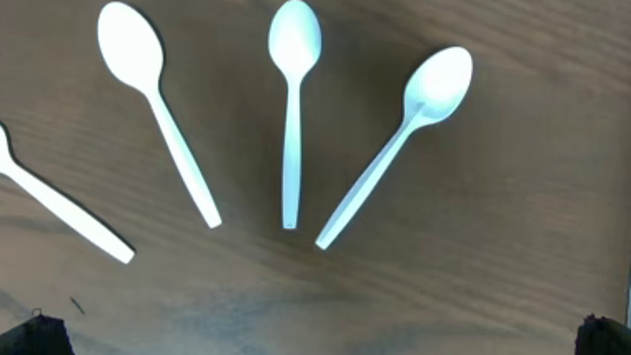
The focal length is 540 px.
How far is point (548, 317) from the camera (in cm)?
34.6
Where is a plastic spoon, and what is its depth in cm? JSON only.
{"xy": [130, 44], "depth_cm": 36.4}
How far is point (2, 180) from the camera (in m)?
0.345
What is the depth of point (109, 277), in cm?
33.4
